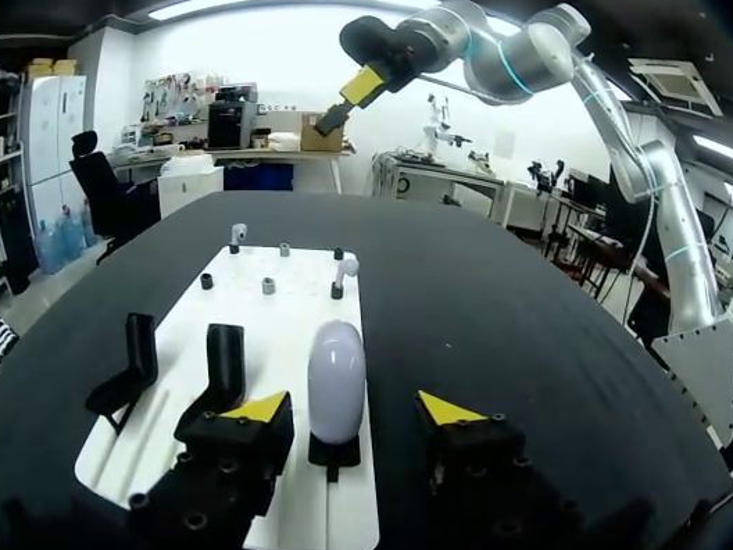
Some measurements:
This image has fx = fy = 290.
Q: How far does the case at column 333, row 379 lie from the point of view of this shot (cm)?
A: 10 centimetres
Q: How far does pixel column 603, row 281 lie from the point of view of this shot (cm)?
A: 95 centimetres
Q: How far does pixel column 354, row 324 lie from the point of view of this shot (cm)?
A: 23 centimetres
